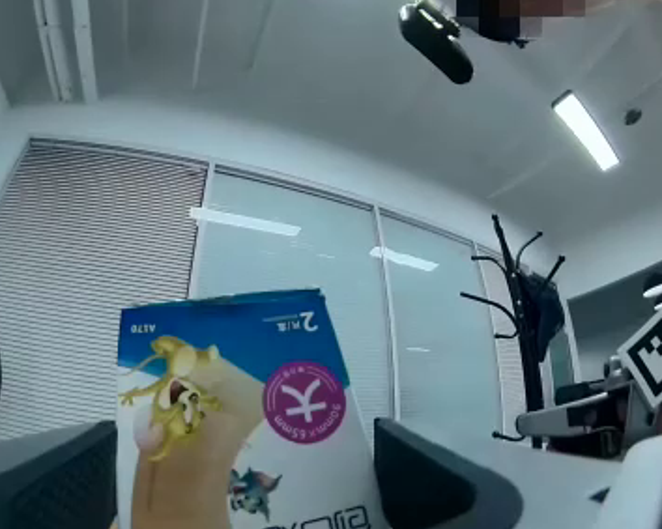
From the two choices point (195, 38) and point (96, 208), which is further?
point (195, 38)

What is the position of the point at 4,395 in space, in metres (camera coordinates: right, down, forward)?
(-1.171, 0.486, 0.515)

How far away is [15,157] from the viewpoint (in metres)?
0.819

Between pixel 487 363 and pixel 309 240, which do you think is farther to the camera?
pixel 487 363

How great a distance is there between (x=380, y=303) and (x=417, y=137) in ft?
6.073

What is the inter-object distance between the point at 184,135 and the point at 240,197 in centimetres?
52.1

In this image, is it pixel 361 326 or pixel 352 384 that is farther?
pixel 361 326

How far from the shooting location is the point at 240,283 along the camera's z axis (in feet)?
4.047

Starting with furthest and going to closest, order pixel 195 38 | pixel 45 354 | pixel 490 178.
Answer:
pixel 490 178, pixel 195 38, pixel 45 354

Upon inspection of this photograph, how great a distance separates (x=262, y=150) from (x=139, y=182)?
76.4 centimetres

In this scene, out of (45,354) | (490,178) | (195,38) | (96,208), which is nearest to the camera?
(45,354)

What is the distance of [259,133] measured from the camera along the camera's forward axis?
168.8 centimetres

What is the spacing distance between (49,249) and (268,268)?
3.378ft

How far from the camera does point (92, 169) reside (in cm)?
105.1

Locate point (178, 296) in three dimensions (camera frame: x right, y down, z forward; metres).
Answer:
(-0.636, 0.130, 1.061)

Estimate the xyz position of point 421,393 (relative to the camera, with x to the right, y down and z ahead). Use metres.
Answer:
(0.540, 0.708, 1.543)

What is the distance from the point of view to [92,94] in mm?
1134

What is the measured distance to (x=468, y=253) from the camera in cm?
233.8

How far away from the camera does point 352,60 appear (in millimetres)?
2034

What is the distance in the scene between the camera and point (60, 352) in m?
0.711

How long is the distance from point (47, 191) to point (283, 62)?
1938 mm

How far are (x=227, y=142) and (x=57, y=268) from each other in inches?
45.52

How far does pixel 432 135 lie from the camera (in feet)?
9.077
